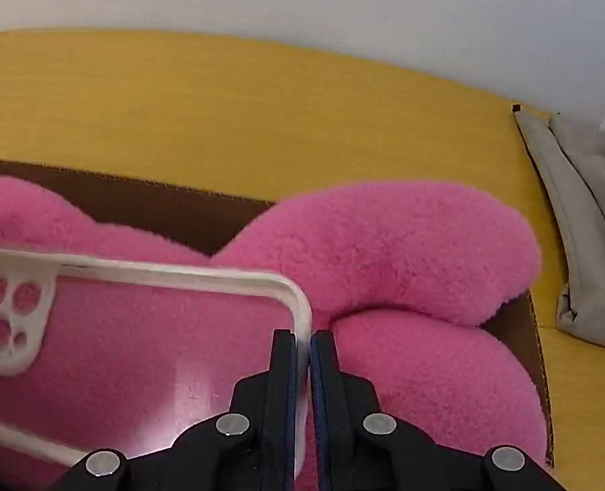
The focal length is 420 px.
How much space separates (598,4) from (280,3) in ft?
1.50

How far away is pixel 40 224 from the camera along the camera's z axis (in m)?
0.16

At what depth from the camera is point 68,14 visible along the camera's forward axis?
48.1 centimetres

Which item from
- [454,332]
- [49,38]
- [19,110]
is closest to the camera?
[454,332]

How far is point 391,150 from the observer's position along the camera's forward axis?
0.41 metres

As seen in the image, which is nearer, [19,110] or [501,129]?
[19,110]

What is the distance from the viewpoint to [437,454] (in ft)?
0.22

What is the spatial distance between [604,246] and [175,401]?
391 mm

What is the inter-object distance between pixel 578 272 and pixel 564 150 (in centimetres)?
20.1

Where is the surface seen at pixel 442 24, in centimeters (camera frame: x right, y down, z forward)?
(18.9, -29.5, 47.8)

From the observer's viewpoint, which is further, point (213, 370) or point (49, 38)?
point (49, 38)

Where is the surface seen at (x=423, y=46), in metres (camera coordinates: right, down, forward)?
(0.167, -0.273, 0.509)

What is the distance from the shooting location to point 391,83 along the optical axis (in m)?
0.50

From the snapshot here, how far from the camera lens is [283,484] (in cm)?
6.5

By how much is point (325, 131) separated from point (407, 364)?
0.31 meters

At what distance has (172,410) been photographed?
0.405 ft

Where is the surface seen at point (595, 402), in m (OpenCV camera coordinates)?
(0.240, 0.131, 0.261)

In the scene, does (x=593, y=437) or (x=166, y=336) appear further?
(x=593, y=437)

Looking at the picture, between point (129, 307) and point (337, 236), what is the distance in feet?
0.26

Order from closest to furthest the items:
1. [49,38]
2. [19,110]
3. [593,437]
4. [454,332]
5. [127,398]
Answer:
[127,398] < [454,332] < [593,437] < [19,110] < [49,38]

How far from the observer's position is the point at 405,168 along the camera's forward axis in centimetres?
39.3

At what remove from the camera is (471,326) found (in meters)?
0.15

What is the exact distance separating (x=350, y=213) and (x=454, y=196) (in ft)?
0.14
